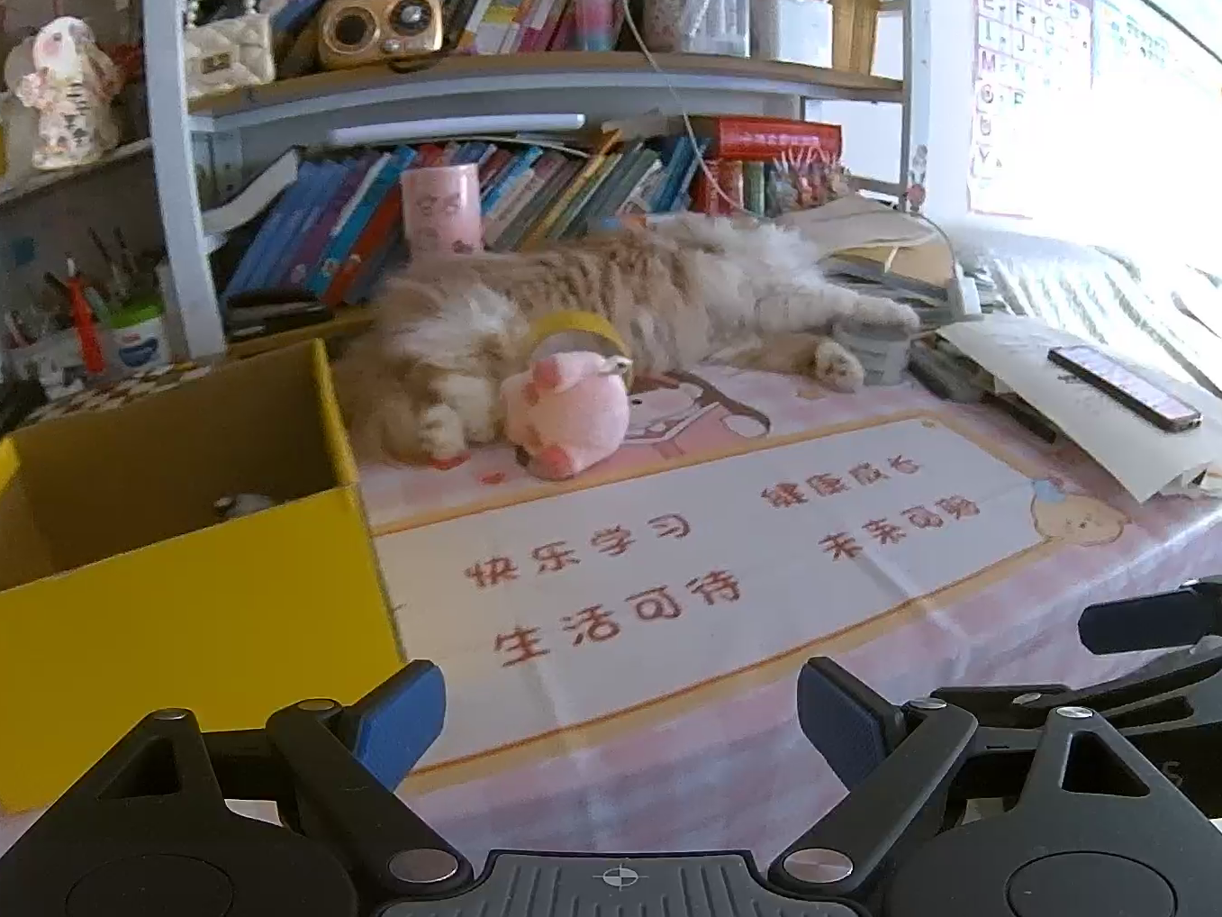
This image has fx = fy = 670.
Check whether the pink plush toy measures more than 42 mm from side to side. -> Yes
